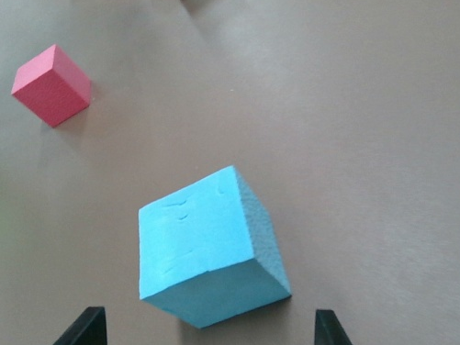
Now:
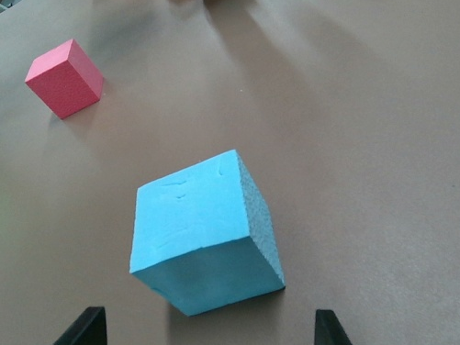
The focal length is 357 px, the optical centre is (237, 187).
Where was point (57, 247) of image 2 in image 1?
[63, 263]
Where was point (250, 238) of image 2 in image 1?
[254, 259]
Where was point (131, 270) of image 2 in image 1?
[141, 296]
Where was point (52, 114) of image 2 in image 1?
[43, 123]
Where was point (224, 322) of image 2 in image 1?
[234, 332]
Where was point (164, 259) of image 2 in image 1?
[172, 284]
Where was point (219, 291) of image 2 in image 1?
[228, 305]
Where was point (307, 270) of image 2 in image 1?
[311, 277]
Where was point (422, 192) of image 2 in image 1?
[420, 192]
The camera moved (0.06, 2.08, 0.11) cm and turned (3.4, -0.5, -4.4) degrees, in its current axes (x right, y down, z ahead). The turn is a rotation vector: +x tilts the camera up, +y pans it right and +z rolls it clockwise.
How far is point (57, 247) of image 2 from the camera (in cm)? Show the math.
In image 1: (63, 263)
Lens distortion: small
With the camera's turn undone = (63, 263) rotated by (-3.4, 0.5, 4.4) degrees = (58, 271)
Parallax in y = 271 - 247 = 24 px
Pixels from centre = 271 - 187 = 84 px
Depth = (focal length × move down - pixels from centre × move ahead) / parallax = (357 × 2.08 - 84 × 0.11) / 24 = (742.56 - 9.24) / 24 = 733.32 / 24 = 30.6 cm
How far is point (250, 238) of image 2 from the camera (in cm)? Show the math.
In image 1: (254, 259)
Lens distortion: small
With the camera's turn undone = (254, 259) rotated by (-3.4, 0.5, 4.4) degrees = (251, 283)
Parallax in y = 283 - 238 = 45 px
Pixels from centre = 283 - 187 = 96 px
Depth = (focal length × move down - pixels from centre × move ahead) / parallax = (357 × 2.08 - 96 × 0.11) / 45 = (742.56 - 10.56) / 45 = 732 / 45 = 16.3 cm
